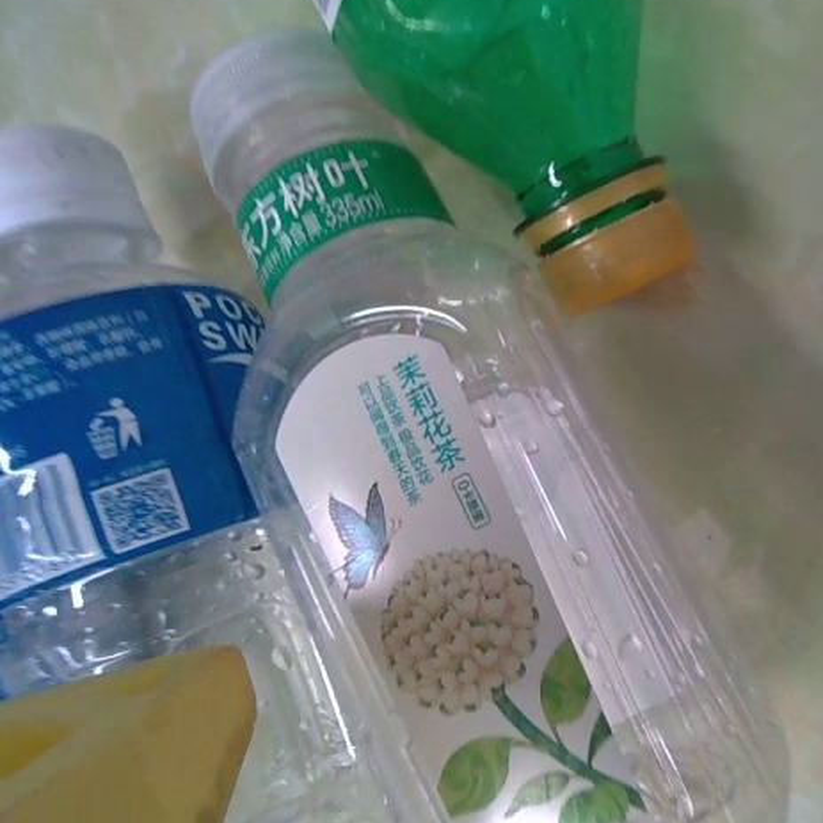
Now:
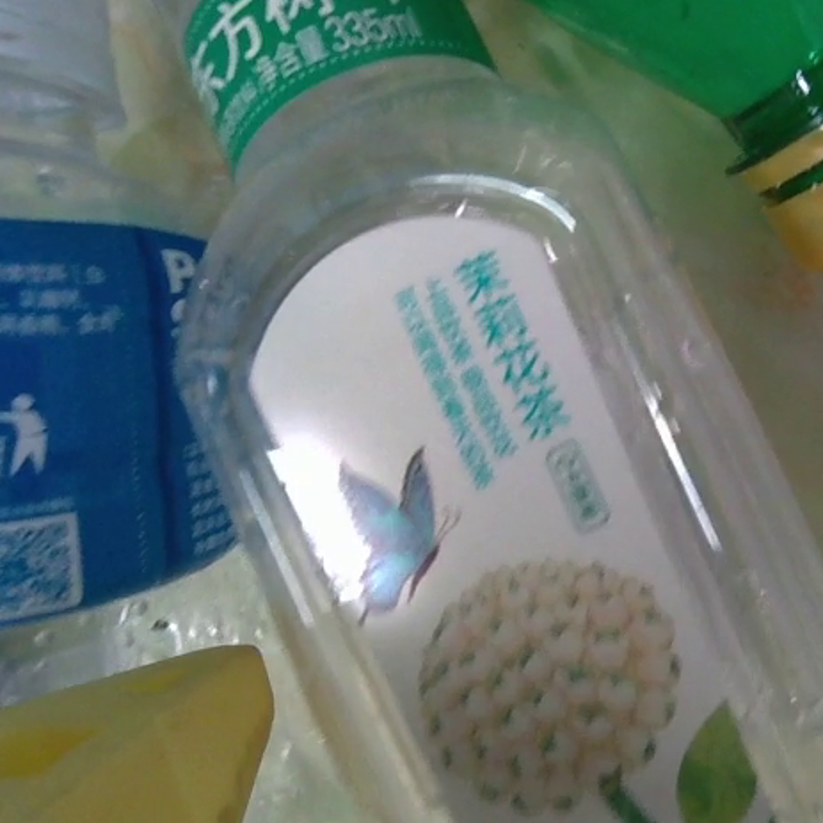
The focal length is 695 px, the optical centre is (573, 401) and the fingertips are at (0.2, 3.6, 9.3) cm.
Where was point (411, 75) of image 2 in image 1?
[373, 239]
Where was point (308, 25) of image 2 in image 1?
[310, 210]
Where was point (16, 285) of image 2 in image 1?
[93, 332]
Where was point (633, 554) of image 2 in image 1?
[507, 542]
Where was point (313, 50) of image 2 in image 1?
[313, 226]
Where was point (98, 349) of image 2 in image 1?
[157, 361]
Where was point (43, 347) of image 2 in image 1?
[121, 366]
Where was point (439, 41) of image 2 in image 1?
[397, 209]
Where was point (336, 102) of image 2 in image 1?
[327, 262]
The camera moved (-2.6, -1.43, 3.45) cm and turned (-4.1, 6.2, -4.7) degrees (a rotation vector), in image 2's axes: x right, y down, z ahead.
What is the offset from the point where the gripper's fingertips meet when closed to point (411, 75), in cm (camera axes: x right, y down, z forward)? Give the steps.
Match in image 1: (373, 239)
Lens distortion: small
Corrected for the turn = (373, 239) rotated by (4.1, -6.2, 4.7) degrees = (301, 158)
Shift in x = 301 - 411 = -110 px
Pixels from centre = 301 - 573 = -272 px
Depth = (focal length * move right - pixels from centre * move ahead) / shift = (695 * (-2.6) - (-272) * 3.45) / (-110) = (-1807 - (-938.4)) / (-110) = -868.6 / (-110) = 7.9 cm
Right of the camera = (x - centre x) * depth / focal length = (411 - 573) * 7.9 / 695 = -1.8 cm
Down from the camera = (y - centre y) * depth / focal length = (75 - 401) * 7.9 / 695 = -3.7 cm
Offset = (right, down, depth) - fingertips = (-1.8, -3.7, 7.9) - (0.2, 3.6, 9.3) = (-2.0, -7.3, -1.4) cm
Between the fingers? no
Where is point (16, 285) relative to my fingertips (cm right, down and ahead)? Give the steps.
Match in image 1: (93, 332)
Lens distortion: small
Corrected for the turn = (93, 332) rotated by (4.1, -6.2, 4.7) degrees = (-24, 226)
Shift in y = 226 - 285 = -59 px
Pixels from centre = 226 - 401 = -175 px
Depth = (focal length * move down - pixels from centre * move ahead) / shift = (695 * (-1.43) - (-175) * 3.45) / (-59) = (-993.85 - (-603.75)) / (-59) = -390.1 / (-59) = 6.6 cm
Right of the camera = (x - centre x) * depth / focal length = (16 - 573) * 6.6 / 695 = -5.3 cm
Down from the camera = (y - centre y) * depth / focal length = (285 - 401) * 6.6 / 695 = -1.1 cm
Offset = (right, down, depth) - fingertips = (-5.3, -1.1, 6.6) - (0.2, 3.6, 9.3) = (-5.5, -4.7, -2.7) cm
Between the fingers? no
